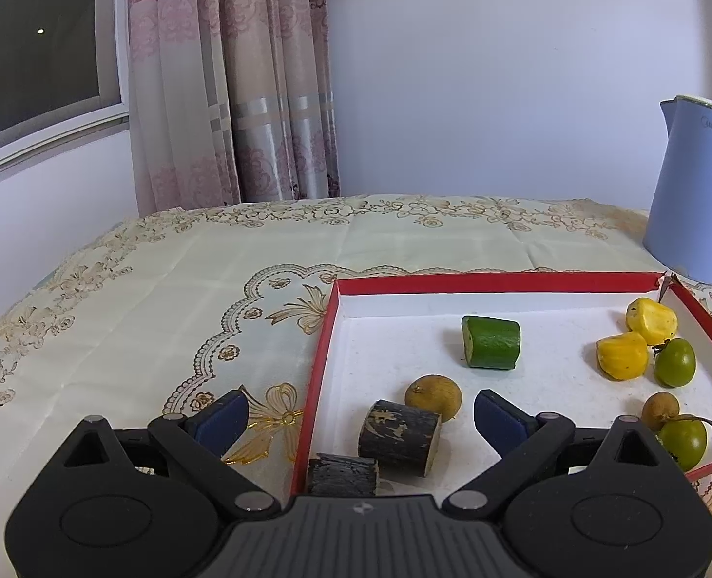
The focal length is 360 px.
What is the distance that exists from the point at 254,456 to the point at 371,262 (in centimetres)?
23.9

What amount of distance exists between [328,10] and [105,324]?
3.976 ft

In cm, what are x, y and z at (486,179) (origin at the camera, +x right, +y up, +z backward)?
(42.4, 36.0, -110.3)

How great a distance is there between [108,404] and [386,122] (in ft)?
3.812

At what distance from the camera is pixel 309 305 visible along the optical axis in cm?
31.4

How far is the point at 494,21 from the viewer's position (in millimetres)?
834

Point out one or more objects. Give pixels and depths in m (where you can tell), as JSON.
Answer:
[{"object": "brown longan", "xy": [433, 397], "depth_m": 0.186}, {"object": "curtain", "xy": [229, 95], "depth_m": 0.752}, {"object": "blue electric kettle", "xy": [697, 192]}, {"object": "red-rimmed tray", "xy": [318, 374], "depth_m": 0.206}]

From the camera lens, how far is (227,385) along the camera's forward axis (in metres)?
0.237

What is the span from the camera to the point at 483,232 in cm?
42.8

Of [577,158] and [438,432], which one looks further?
[577,158]

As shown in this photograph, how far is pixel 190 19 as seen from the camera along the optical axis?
585mm

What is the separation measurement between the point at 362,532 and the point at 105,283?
18.61 inches

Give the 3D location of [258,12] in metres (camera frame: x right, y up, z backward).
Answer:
(-0.234, 0.664, -0.663)

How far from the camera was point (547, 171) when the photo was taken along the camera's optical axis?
1.009 metres

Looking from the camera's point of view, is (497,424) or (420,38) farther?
(420,38)

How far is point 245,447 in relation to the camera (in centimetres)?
19.1

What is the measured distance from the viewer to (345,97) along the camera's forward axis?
45.01 inches

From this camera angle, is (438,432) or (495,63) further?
(495,63)
